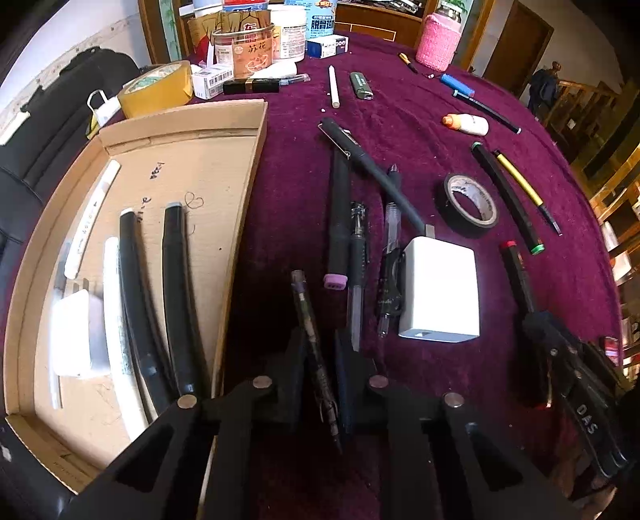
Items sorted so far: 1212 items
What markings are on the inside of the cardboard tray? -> small pen scribbles
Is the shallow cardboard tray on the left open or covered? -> open
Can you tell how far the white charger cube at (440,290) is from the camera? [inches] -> ~5.0 inches.
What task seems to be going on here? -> The gripper seems to be sorting pens and white blocks into the cardboard tray.
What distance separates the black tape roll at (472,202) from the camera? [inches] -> ~7.6 inches.
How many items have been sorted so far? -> 1212 items
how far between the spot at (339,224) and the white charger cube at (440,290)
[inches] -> ~2.9 inches.
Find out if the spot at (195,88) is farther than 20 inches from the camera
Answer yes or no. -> No.
